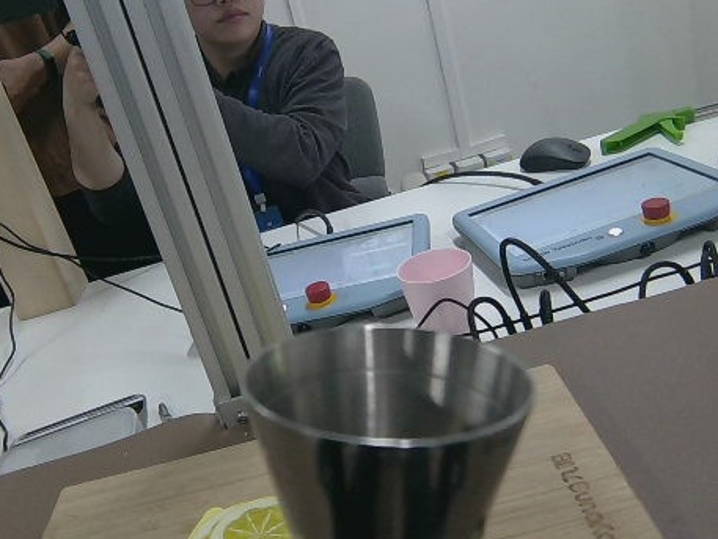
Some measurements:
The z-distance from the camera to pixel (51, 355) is 0.985 meters.
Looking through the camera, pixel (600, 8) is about 2.344 meters away.
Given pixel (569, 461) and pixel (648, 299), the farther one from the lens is pixel (648, 299).
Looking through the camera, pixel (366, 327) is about 0.139 meters away.
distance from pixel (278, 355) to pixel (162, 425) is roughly 0.439 meters
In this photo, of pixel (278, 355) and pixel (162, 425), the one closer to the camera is pixel (278, 355).
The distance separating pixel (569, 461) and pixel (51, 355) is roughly 0.798 meters.
